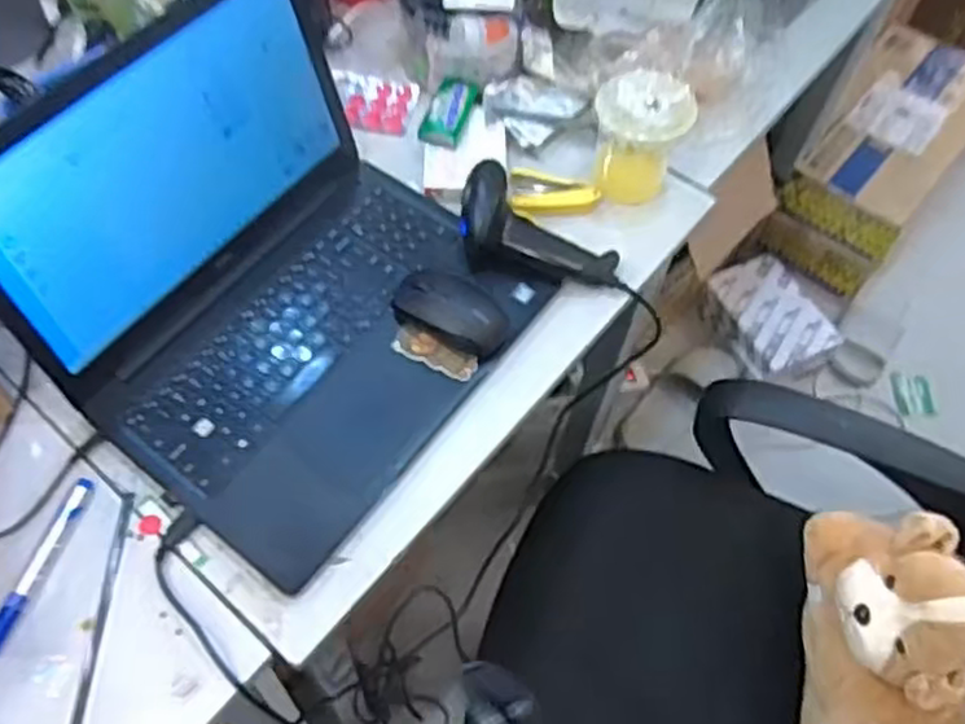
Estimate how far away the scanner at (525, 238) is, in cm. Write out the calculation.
Edge pixels: (469, 174), (614, 284)
Real size ≈ 17.2 cm
Size in pixels = √((614 - 469)² + (284 - 174)²) = 182 px
Focal length ≈ 880 px
Distance = focal length · real size / size in pixels = 880 · 17.2 / 182 = 83.2 cm
